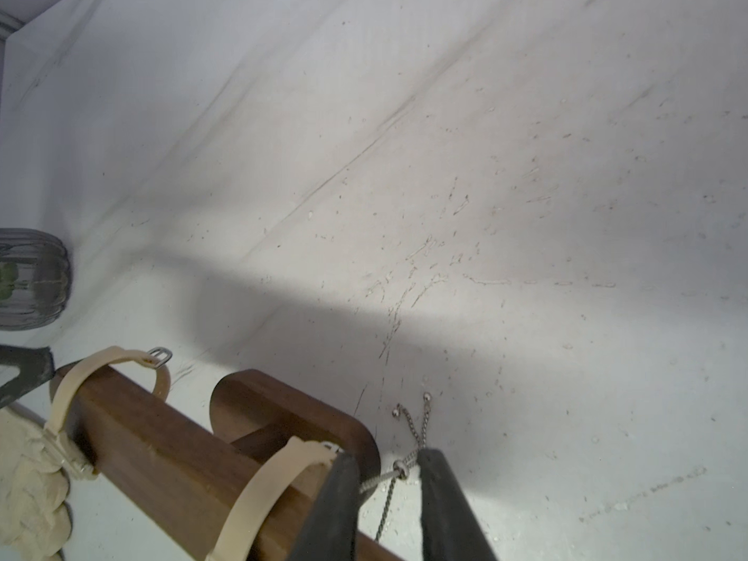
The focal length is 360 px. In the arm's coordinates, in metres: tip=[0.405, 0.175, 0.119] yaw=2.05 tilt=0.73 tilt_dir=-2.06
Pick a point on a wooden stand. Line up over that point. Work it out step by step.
Wooden stand: at (170, 453)
Where the gripper would land: (476, 393)
Offset right in the image ≈ -0.119 m
Offset up in the image ≈ -0.021 m
Image right, in the arm's axes = (cos(yaw), sin(yaw)) = (cos(2.05), sin(2.05)) = (-0.461, 0.887)
Image up, in the arm's axes = (-sin(yaw), cos(yaw)) = (-0.887, -0.461)
Move = offset right · image right + offset up · image up = -0.119 · (-0.461, 0.887) + (-0.021) · (-0.887, -0.461) = (0.073, -0.096) m
New position = tip + move = (0.405, 0.175) + (0.073, -0.096) = (0.478, 0.079) m
Length of the move = √(0.073² + (-0.096)²) = 0.121 m
Lined up to begin with (within 0.02 m)? 0.121 ≥ 0.02, so no
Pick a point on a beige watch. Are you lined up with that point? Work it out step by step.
Beige watch: at (257, 508)
Where the gripper would land: (476, 393)
Offset right in the image ≈ -0.063 m
Offset up in the image ≈ -0.029 m
Image right, in the arm's axes = (cos(yaw), sin(yaw)) = (cos(2.05), sin(2.05)) = (-0.461, 0.887)
Image up, in the arm's axes = (-sin(yaw), cos(yaw)) = (-0.887, -0.461)
Move = offset right · image right + offset up · image up = -0.063 · (-0.461, 0.887) + (-0.029) · (-0.887, -0.461) = (0.055, -0.043) m
New position = tip + move = (0.405, 0.175) + (0.055, -0.043) = (0.460, 0.132) m
Length of the move = √(0.055² + (-0.043)²) = 0.070 m
Lined up (within 0.02 m)? 0.070 ≥ 0.02, so no
